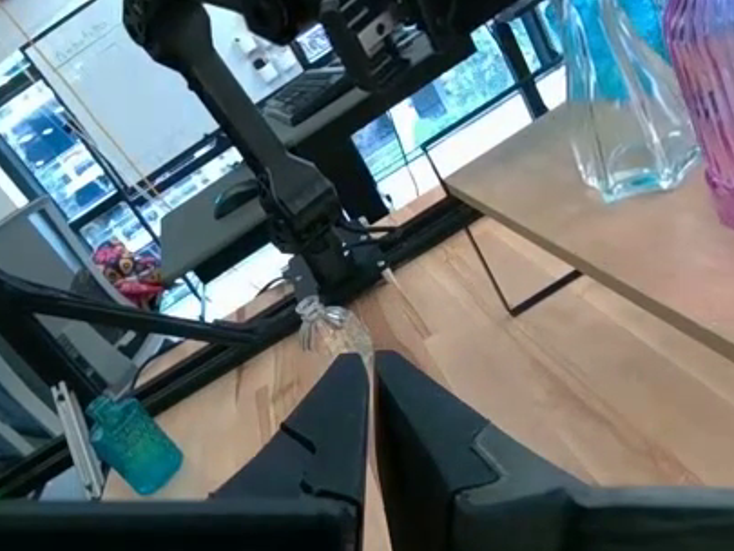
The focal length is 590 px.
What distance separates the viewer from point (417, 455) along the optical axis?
0.239ft

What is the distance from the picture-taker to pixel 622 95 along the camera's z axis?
1.073 feet

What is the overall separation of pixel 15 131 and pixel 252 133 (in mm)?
3164

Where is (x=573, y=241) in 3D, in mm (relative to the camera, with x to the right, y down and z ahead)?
(107, -18, 319)

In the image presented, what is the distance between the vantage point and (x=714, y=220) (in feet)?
0.900

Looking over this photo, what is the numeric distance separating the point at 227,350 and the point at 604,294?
46.4 centimetres

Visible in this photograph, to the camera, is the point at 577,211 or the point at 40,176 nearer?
the point at 577,211

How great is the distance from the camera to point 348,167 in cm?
109.4

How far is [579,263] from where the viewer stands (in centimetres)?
30.8

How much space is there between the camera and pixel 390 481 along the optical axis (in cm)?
8.7

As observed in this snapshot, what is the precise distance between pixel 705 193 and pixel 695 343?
0.165 m

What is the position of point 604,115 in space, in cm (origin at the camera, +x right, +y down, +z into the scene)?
(13.0, -8.9, 33.8)

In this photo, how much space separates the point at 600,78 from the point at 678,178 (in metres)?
0.067

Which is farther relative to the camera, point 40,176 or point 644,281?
point 40,176

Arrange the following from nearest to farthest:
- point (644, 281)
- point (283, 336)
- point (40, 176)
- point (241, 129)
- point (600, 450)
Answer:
point (644, 281)
point (600, 450)
point (241, 129)
point (283, 336)
point (40, 176)

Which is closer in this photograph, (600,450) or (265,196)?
(600,450)

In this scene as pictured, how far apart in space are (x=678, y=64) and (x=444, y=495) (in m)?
0.234

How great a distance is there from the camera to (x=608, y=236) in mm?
305

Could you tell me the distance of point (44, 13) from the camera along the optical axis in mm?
2929

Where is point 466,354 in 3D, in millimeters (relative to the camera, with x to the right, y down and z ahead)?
(87, 70, 533)

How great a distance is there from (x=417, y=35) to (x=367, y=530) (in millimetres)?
329

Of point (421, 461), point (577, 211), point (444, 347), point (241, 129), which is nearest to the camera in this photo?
point (421, 461)

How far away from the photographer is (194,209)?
1399 mm
